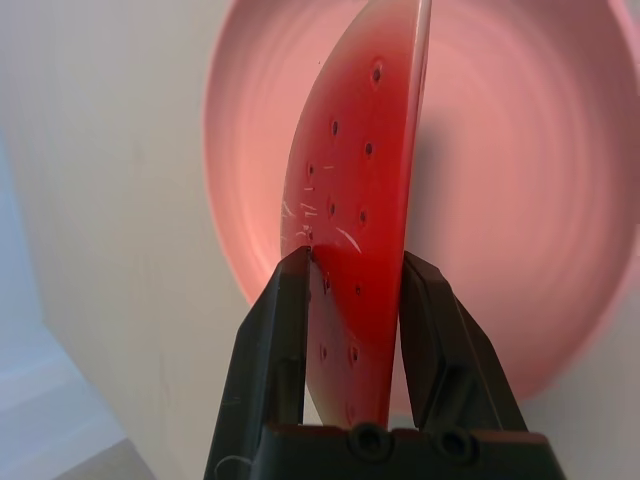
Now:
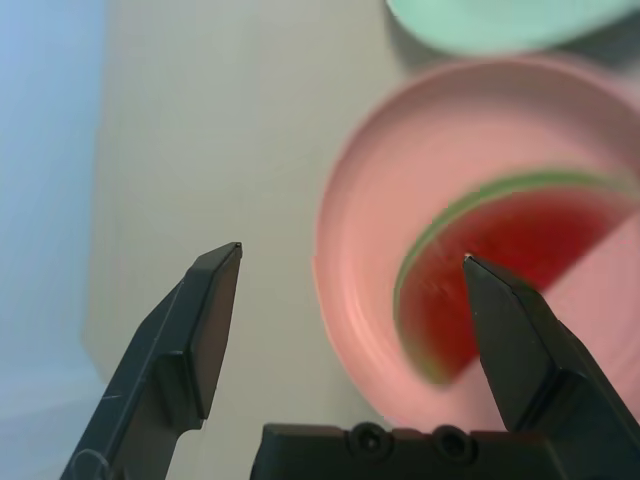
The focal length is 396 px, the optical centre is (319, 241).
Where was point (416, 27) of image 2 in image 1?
out of view
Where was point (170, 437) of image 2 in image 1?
on the gripper
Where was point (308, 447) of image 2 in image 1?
on the gripper
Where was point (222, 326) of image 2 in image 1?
on the gripper
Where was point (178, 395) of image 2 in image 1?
on the gripper
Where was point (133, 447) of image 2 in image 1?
on the gripper
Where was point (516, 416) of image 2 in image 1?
on the gripper
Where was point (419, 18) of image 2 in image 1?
out of view
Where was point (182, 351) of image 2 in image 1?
on the gripper
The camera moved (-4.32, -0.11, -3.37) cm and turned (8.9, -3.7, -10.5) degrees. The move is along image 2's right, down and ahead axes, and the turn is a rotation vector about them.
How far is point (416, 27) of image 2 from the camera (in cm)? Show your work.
Match in image 1: out of view, so can't triangulate
Estimated depth: about 19.1 cm
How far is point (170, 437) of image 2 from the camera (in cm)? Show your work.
Match in image 1: it moves with the camera, so can't triangulate
Estimated depth: about 8.3 cm
